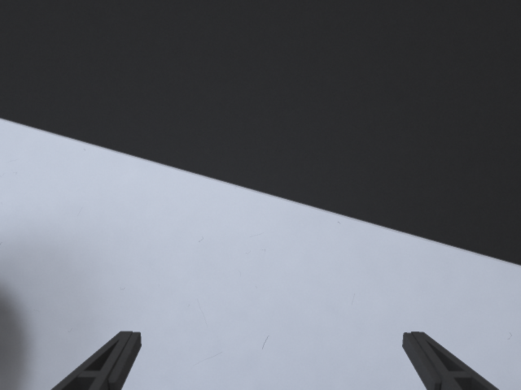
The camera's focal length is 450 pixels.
Prompt: Work out how far the spot at (220, 357) is from the camera's viewpoint. Answer in cm.
Response: Roughly 23.5 centimetres from the viewpoint.

Prompt: I'd like the distance from the camera to the spot at (459, 91). Answer in cm.
Response: 134.0 centimetres or so.

Prompt: Can you tell how far the spot at (262, 322) is from the camera? Answer in cm.
Response: 24.1 centimetres or so.

Prompt: depth of the spot at (301, 364)
Answer in cm.
Response: 23.0 centimetres or so.

Prompt: From where this photo was taken, how far away is the spot at (470, 306)? Answer in cm.
Response: 23.6 centimetres or so.

Prompt: Please give distance of the spot at (301, 364) from the spot at (3, 33). Answer in cm.
Response: About 177.4 centimetres.

